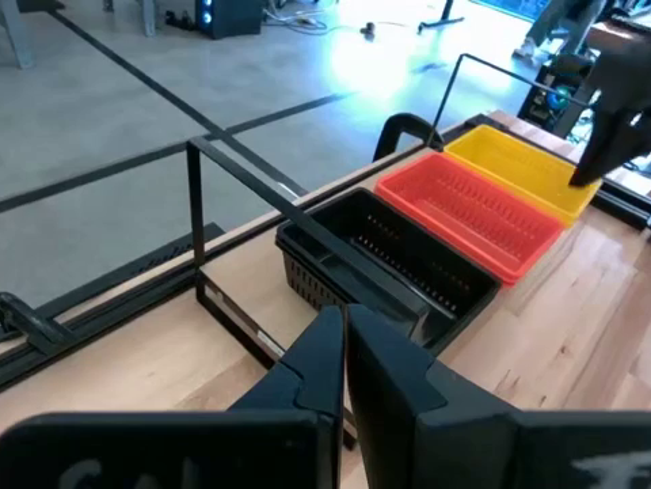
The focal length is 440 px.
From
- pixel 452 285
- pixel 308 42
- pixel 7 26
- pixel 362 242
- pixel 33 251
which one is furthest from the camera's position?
pixel 308 42

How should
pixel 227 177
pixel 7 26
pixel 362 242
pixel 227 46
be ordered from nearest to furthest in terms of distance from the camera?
pixel 362 242
pixel 227 177
pixel 7 26
pixel 227 46

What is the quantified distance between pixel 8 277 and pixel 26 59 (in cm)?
179.2

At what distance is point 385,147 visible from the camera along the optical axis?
77.6 cm

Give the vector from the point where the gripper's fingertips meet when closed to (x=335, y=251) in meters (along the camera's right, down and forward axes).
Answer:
(0.001, -0.016, 0.139)

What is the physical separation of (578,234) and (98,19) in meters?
3.716

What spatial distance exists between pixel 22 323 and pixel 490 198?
0.452m

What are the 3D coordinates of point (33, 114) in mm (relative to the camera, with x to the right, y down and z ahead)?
(-1487, -659, 2140)

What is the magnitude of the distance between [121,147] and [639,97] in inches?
84.58

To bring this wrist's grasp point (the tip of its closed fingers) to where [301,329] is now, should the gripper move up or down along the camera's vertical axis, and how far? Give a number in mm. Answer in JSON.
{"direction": "down", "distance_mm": 52}

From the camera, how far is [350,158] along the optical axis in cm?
240.0

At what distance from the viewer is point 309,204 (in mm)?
556

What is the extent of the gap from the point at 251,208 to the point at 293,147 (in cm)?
61.5

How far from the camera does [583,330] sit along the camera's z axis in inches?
19.78

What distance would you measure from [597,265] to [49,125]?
237.0cm

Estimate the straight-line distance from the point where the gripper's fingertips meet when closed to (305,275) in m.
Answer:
0.254

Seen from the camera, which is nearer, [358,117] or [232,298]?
[232,298]

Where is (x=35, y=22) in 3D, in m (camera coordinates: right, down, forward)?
(-2.062, -1.580, 2.998)

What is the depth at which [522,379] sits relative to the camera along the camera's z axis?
436 millimetres

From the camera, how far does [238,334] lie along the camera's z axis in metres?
0.405

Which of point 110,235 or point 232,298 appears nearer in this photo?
point 232,298

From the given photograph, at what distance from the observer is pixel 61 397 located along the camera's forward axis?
0.334 m

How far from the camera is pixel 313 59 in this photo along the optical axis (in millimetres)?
3413

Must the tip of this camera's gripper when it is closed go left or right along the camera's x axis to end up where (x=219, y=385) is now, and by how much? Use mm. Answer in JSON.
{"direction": "left", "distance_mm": 95}

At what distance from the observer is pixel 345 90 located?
307.1cm

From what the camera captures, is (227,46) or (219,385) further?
(227,46)

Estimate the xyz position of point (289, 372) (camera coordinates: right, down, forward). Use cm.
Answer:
(-0.6, 2.1, 7.0)
